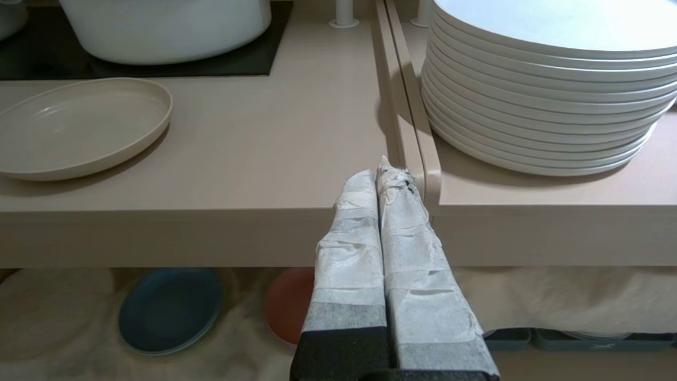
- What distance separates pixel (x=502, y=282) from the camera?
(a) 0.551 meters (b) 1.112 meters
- (a)
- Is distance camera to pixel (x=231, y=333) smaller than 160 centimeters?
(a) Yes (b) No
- (a)
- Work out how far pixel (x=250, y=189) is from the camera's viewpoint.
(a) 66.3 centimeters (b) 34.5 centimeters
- (b)
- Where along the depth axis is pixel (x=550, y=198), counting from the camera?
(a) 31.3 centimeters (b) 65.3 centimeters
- (a)
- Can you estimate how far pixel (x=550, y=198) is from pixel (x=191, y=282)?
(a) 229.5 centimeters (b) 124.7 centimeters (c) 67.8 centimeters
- (c)
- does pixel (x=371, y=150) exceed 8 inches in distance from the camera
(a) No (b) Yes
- (b)
